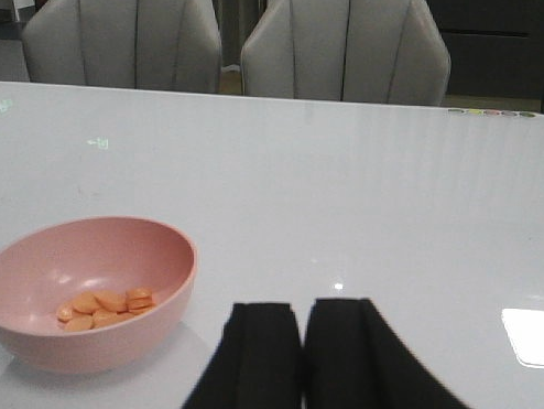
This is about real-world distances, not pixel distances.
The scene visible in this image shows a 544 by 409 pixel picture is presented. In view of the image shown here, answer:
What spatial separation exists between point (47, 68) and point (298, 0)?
62.5 centimetres

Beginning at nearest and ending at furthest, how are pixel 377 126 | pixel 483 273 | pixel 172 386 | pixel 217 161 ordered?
pixel 172 386, pixel 483 273, pixel 217 161, pixel 377 126

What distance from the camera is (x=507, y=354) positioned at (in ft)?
1.229

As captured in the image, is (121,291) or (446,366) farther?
(121,291)

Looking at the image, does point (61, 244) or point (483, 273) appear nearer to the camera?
point (61, 244)

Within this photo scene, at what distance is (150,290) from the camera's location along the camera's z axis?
40.7 centimetres

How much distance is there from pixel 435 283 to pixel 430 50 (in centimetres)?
86.9

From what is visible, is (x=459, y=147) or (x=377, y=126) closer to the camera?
(x=459, y=147)

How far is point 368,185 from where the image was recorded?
2.012 ft

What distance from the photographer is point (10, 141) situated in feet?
2.303

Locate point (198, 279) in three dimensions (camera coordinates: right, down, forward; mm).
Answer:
(-59, 61, 444)

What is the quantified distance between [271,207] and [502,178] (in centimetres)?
28.9

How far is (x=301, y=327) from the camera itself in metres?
0.389

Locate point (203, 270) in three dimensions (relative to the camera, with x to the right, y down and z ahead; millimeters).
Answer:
(-57, 55, 456)

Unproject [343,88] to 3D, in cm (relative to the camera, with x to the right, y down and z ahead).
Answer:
(17.6, -28.6, 133.0)

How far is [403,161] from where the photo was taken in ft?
2.225

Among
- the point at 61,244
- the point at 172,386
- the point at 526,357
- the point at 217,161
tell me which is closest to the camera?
the point at 172,386

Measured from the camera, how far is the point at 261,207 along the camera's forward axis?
0.559 metres

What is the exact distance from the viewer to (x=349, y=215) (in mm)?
548

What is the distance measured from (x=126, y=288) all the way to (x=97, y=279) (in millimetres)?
22

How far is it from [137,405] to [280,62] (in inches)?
41.26

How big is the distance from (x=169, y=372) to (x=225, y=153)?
1.225 feet

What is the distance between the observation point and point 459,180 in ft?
2.070
